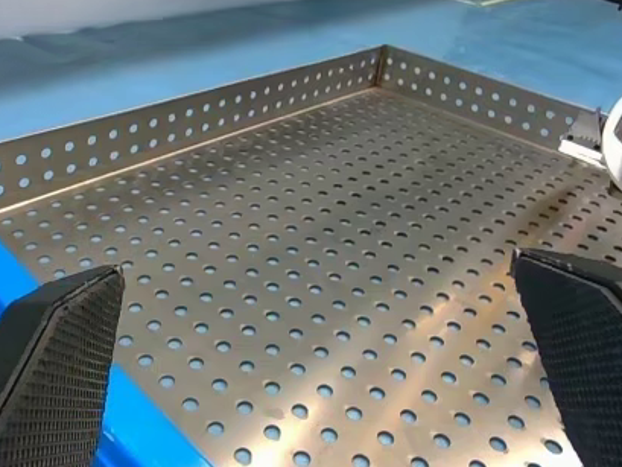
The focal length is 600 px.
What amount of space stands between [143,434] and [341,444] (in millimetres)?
98

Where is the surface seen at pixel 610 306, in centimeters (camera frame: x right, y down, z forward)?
(3.9, 0.9, 8.1)

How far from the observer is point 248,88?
0.432 meters

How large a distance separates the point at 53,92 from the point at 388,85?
291 mm

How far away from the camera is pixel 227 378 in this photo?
24.3 cm

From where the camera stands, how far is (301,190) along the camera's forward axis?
377 millimetres

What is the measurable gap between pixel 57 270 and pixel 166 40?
39.4 centimetres

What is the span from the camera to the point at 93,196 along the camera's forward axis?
13.66 inches

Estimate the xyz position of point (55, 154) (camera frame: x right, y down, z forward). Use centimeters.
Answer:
(-15.0, -4.6, 33.6)

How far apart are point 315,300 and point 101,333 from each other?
20.1cm

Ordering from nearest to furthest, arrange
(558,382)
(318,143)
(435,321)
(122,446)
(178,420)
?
1. (558,382)
2. (122,446)
3. (178,420)
4. (435,321)
5. (318,143)

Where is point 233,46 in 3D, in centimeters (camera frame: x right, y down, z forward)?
(-8.1, -19.6, 61.0)

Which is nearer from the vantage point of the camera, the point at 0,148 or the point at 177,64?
the point at 0,148

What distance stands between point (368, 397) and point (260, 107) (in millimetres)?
267

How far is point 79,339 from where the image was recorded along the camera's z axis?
3.30 inches

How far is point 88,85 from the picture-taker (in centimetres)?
48.4

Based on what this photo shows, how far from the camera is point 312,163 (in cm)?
41.0

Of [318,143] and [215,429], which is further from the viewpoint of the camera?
[318,143]

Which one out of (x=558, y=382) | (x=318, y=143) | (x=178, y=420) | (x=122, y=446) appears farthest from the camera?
(x=318, y=143)

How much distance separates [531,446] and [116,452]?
16.0 cm

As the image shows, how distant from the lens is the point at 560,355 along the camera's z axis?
0.097m

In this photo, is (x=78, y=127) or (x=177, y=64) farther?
(x=177, y=64)

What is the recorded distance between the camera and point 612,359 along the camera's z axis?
0.081 metres
